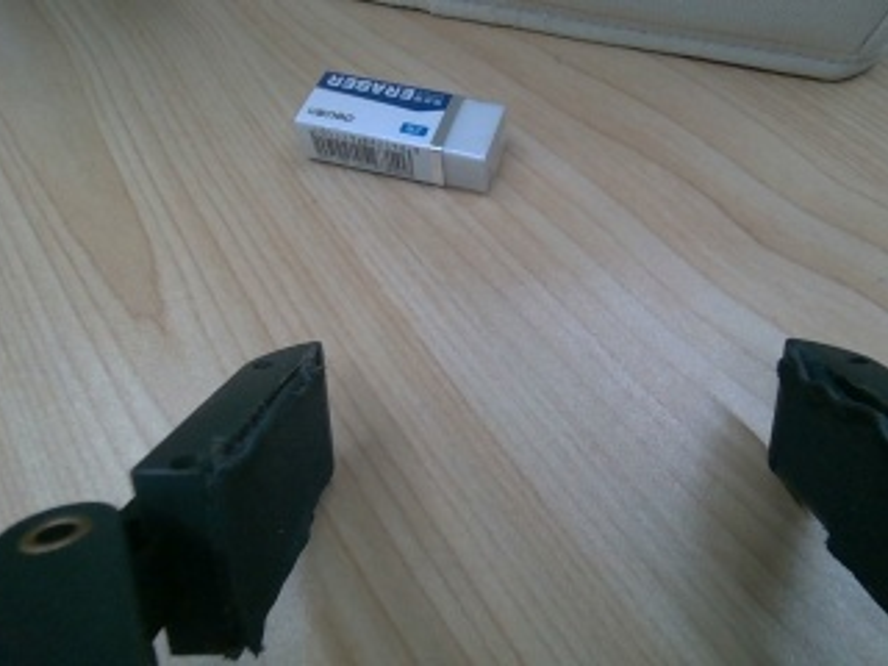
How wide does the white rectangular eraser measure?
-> 1.9 centimeters
